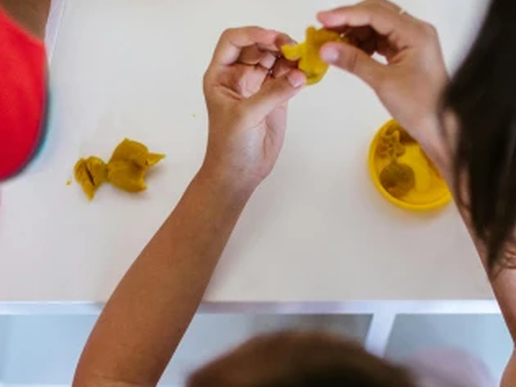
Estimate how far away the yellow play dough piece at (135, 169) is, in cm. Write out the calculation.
Endpoints: (143, 144), (119, 190)
Physical span ≈ 4.2 cm
Span in pixels = √((143 − 119)² + (190 − 144)²) = 52 px
Focal length ≈ 820 px
Distance = focal length × physical span / span in pixels = 820 × 4.2 / 52 = 66.2 cm
